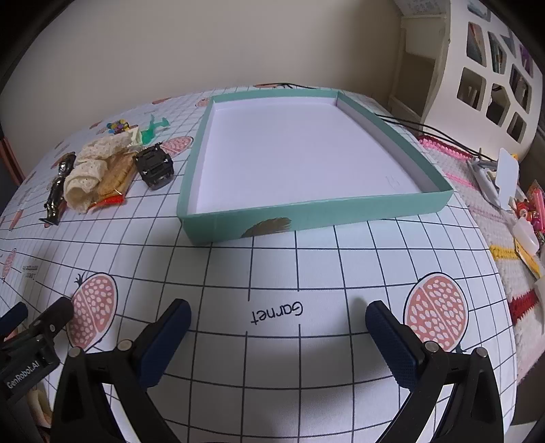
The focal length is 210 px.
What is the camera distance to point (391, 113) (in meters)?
0.46

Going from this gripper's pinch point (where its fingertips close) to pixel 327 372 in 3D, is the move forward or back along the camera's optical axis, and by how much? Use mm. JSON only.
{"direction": "back", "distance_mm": 36}

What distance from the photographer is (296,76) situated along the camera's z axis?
442 millimetres

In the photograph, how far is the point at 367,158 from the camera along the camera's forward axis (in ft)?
0.69

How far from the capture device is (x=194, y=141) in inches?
6.76

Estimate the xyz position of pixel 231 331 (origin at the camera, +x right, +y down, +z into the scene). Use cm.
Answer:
(-2.5, 5.1, 10.8)

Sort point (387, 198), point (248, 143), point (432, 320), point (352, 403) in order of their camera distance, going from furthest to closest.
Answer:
1. point (248, 143)
2. point (387, 198)
3. point (432, 320)
4. point (352, 403)

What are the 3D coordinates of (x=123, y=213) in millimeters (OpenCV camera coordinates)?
(-149, -26, 163)

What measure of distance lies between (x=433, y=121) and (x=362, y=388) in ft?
1.30

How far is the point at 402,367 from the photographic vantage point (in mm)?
61

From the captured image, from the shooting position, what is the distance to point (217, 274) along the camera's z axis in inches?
5.07

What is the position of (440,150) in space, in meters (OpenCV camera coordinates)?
(0.288, -0.157, 0.258)

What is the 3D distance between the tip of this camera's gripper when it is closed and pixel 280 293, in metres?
0.009

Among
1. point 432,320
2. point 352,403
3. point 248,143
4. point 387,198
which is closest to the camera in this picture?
point 352,403

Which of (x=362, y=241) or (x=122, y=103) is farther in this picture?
(x=122, y=103)

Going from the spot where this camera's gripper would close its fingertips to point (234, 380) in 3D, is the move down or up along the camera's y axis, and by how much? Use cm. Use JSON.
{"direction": "down", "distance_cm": 3.7}

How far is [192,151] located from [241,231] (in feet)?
0.30

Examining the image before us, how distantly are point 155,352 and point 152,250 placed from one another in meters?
0.09

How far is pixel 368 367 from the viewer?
0.09 meters

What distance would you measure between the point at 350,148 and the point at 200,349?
0.25 metres

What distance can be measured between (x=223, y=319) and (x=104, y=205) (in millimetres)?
192

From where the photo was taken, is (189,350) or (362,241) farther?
(362,241)

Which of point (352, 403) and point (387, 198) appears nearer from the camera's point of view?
point (352, 403)

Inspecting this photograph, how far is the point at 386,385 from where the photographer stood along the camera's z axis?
85 mm

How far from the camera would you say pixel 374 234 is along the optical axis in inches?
5.82

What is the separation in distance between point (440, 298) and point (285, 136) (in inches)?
9.15

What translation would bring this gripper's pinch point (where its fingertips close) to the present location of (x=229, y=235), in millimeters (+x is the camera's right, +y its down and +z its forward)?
(-32, -40, 9)
